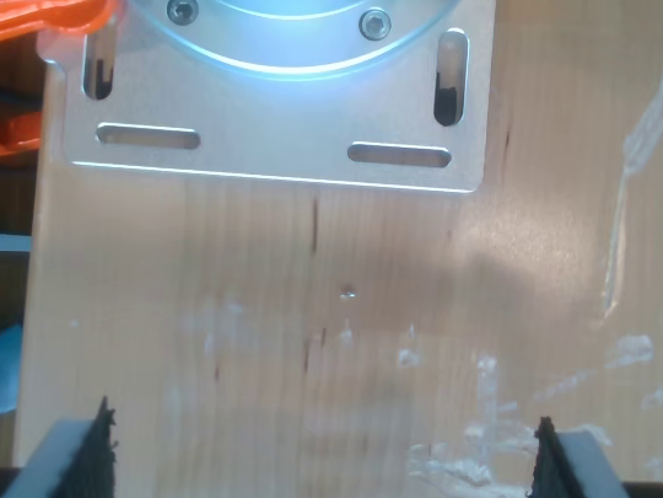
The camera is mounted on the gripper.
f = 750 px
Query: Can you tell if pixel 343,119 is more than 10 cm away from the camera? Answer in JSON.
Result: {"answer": true}
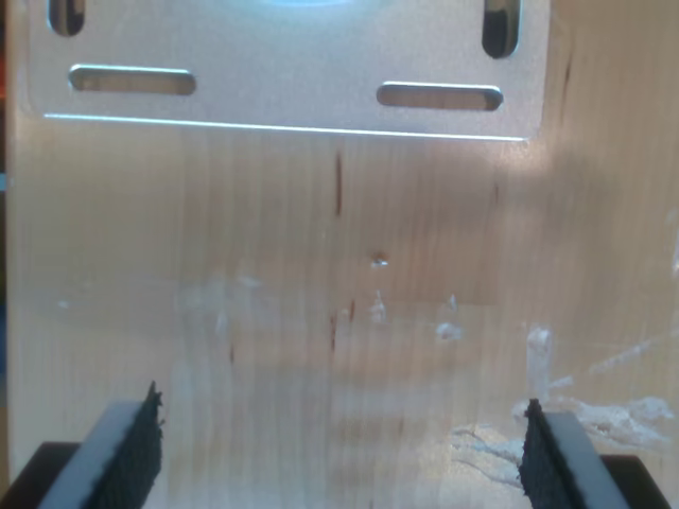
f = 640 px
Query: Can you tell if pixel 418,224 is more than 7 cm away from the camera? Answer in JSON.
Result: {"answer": true}
